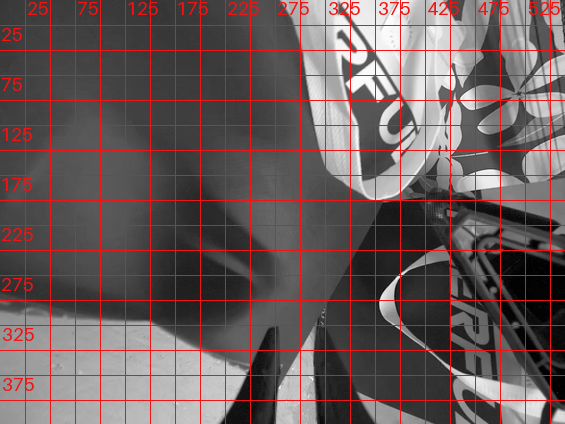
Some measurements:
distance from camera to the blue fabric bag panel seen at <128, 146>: 3.0 in
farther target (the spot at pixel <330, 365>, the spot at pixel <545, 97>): the spot at pixel <545, 97>
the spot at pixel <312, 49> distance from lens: 3.4 in
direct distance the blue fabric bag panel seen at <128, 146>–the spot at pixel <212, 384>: 8.5 in
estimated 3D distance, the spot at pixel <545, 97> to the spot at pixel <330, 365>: 20.6 in
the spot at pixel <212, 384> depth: 8.7 in
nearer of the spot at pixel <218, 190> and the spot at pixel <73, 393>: the spot at pixel <218, 190>
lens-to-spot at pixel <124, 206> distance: 3.2 in
